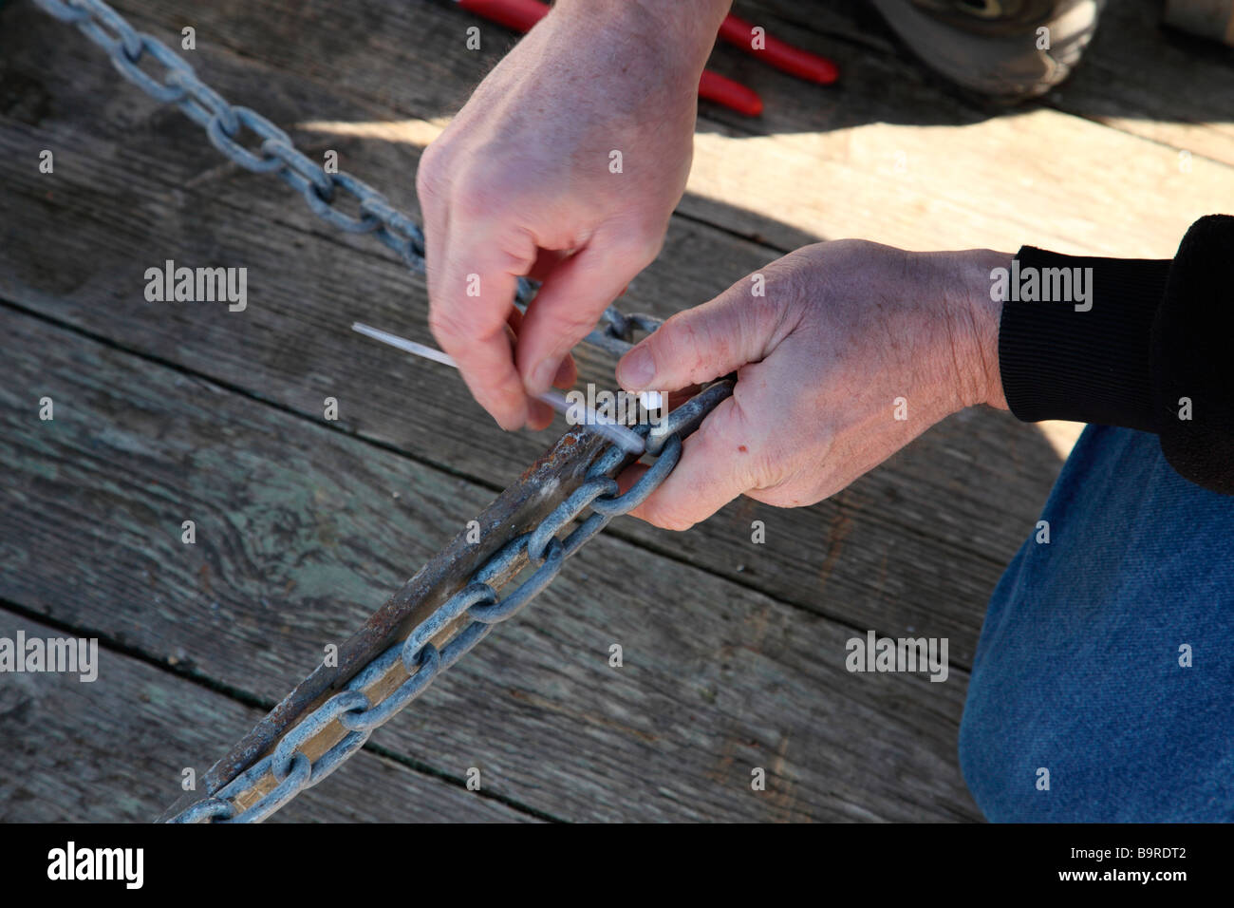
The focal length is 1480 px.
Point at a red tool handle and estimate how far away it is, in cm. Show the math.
Pixel: (778, 52)
Edge pixels: (719, 26), (837, 78)
Size in the image = √((837 - 719)² + (78 - 26)²) = 129 px
Physical size ≈ 8.3 cm
Distance from the camera = focal length · physical size / size in the image = 1480 · 8.3 / 129 = 95.2 cm
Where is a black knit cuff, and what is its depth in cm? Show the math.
Pixel: (1078, 337)
Edge pixels: (1069, 255), (1091, 422)
Size in the image = √((1091 - 1069)² + (422 - 255)²) = 168 px
Physical size ≈ 7.3 cm
Distance from the camera = focal length · physical size / size in the image = 1480 · 7.3 / 168 = 64.3 cm
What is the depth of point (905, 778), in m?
0.785
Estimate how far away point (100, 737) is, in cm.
77.0
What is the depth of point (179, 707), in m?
0.777
